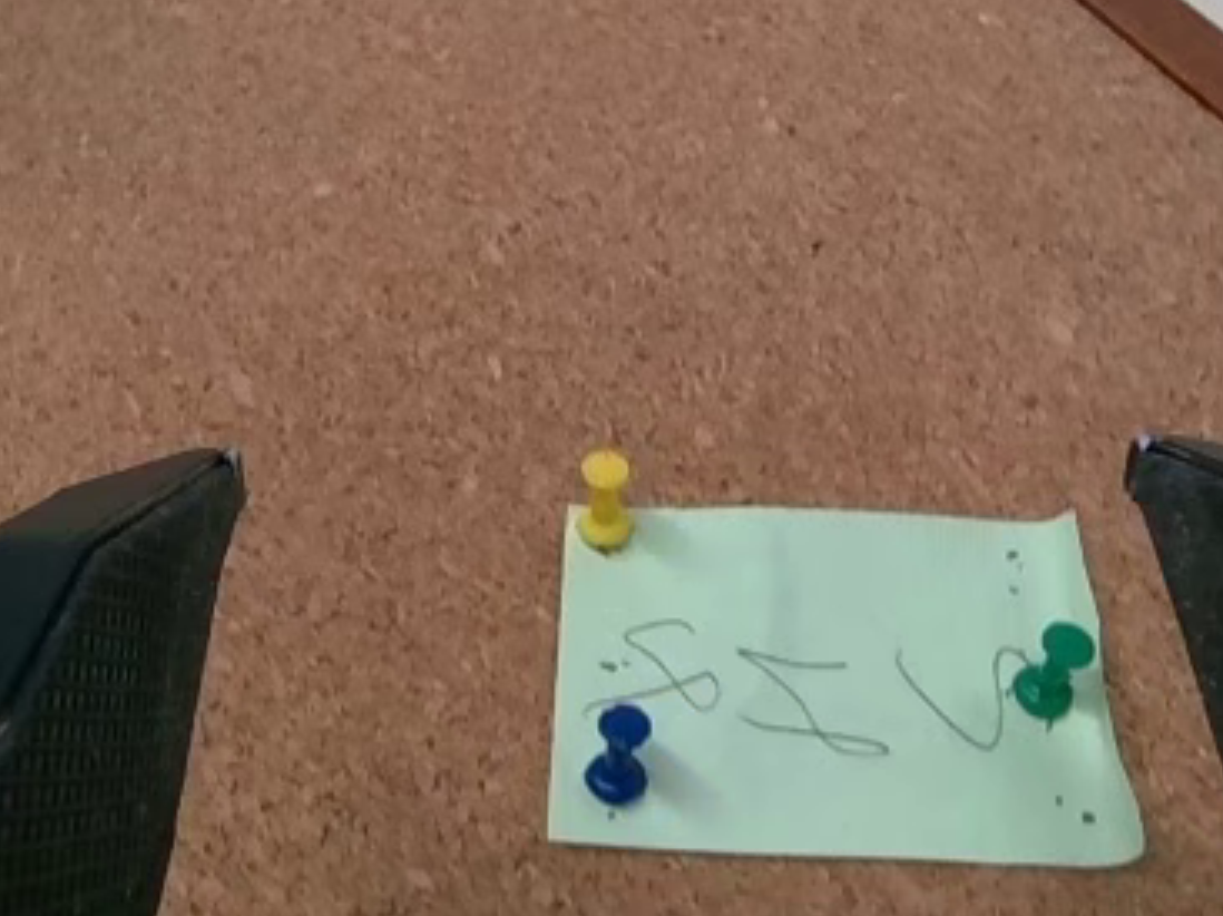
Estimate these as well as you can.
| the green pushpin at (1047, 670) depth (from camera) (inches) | 6.8 |
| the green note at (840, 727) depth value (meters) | 0.174 |
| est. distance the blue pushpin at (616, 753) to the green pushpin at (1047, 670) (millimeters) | 58 |
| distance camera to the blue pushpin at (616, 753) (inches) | 6.6 |
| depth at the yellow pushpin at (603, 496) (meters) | 0.185 |
